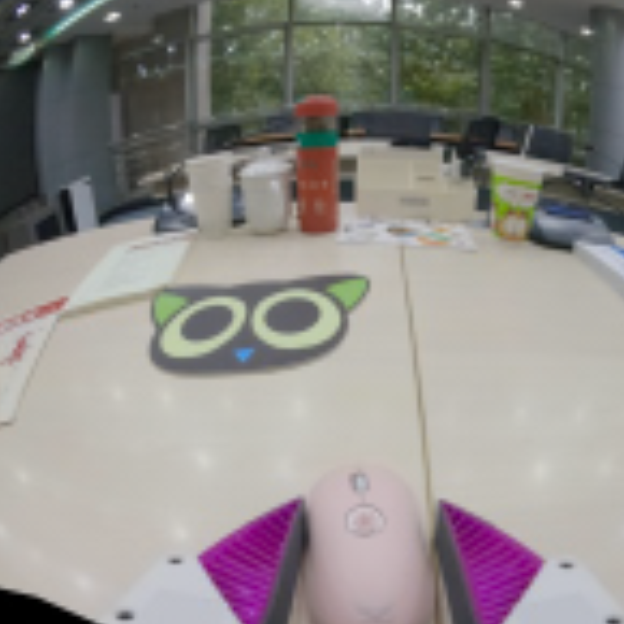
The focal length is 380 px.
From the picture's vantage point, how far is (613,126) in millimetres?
2640

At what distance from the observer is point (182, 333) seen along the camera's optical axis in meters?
0.364

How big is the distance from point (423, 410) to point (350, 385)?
60 mm

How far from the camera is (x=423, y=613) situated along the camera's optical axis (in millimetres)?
109

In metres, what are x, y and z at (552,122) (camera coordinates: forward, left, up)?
(4.266, -3.405, 3.049)

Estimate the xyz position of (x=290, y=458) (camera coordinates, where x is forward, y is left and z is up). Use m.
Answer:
(0.225, 0.016, -0.091)

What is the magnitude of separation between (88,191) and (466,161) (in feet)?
14.679

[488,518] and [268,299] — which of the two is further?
[268,299]

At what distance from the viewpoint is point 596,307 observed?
36.7cm

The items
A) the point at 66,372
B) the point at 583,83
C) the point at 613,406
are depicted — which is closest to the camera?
the point at 613,406

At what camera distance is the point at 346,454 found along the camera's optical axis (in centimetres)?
22.5

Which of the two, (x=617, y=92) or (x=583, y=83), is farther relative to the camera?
(x=583, y=83)

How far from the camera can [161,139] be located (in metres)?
4.714

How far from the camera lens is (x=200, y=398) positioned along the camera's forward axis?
0.923 feet

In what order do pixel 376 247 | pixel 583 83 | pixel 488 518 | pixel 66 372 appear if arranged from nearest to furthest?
pixel 488 518
pixel 66 372
pixel 376 247
pixel 583 83

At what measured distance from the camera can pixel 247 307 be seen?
1.302 feet

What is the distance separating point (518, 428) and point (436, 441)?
0.206 feet

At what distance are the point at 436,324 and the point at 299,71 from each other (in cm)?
518.9

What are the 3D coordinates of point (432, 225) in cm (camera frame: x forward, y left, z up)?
(61.5, -20.1, 15.3)

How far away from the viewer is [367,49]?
13.475ft

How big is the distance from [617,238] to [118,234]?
3.723ft

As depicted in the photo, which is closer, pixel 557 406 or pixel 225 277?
pixel 557 406

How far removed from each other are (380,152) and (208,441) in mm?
663
